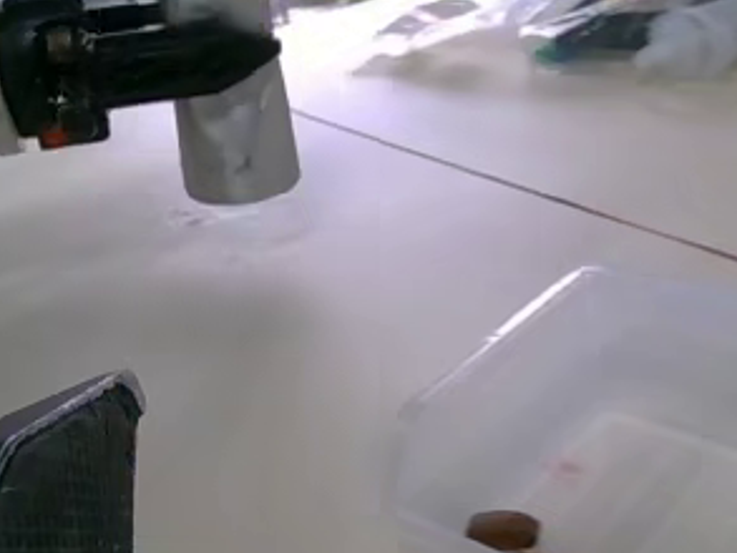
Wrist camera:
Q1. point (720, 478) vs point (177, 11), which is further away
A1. point (177, 11)

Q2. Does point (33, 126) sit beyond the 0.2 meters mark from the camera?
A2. Yes

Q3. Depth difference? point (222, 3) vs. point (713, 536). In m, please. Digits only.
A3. 0.127

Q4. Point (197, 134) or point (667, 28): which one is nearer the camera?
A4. point (197, 134)

